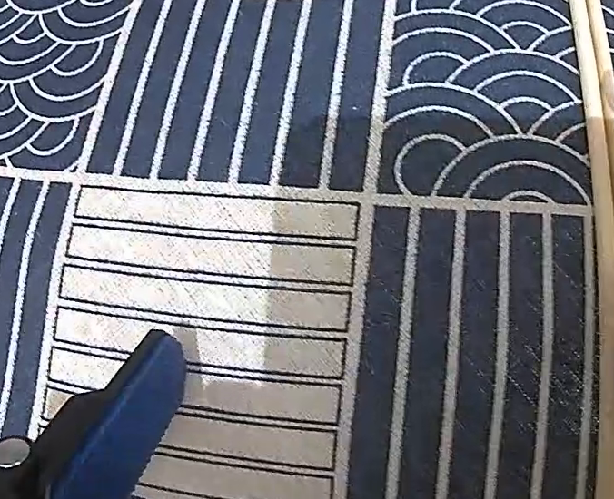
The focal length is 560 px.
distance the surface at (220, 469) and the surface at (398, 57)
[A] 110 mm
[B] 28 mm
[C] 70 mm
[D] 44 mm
[A]
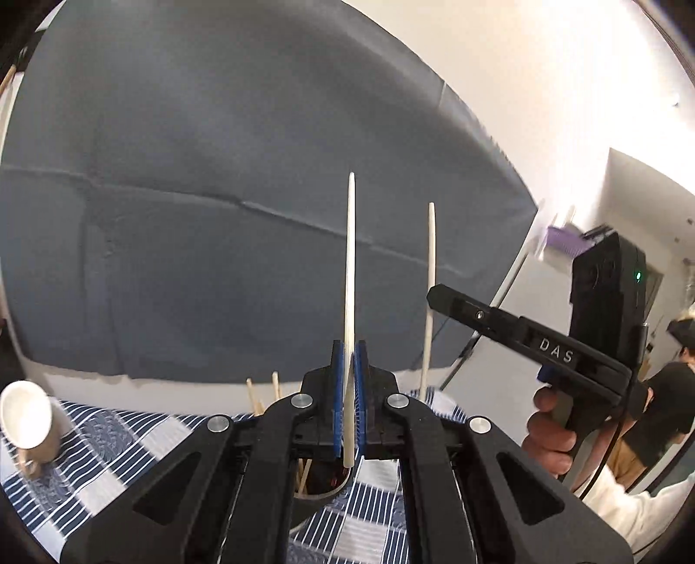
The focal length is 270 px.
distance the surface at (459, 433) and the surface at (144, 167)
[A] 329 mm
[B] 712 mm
[A]
